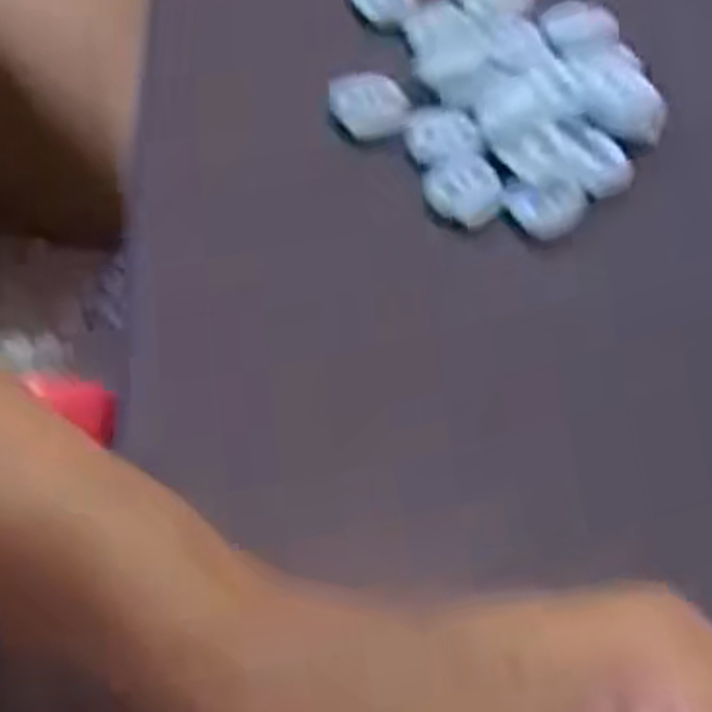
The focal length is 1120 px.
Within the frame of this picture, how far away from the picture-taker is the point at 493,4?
0.38m

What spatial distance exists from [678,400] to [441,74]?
1.122 feet

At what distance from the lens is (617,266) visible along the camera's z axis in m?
0.60

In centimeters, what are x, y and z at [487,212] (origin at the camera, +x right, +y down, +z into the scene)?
(3.9, -4.3, 33.8)

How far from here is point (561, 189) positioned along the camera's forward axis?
13.26 inches

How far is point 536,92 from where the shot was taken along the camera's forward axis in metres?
0.35

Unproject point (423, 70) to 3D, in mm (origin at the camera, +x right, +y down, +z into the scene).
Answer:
(21, -90, 360)

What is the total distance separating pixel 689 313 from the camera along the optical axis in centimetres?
61.7

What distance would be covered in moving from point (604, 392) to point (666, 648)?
462mm

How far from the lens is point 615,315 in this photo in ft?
2.04

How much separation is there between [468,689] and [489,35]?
237 millimetres

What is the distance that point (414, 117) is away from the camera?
350mm

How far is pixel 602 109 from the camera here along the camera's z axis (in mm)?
347

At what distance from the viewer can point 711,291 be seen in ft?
2.00

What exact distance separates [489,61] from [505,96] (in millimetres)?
18

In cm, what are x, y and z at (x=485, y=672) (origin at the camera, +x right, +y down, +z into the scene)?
(2.2, 5.4, 19.2)
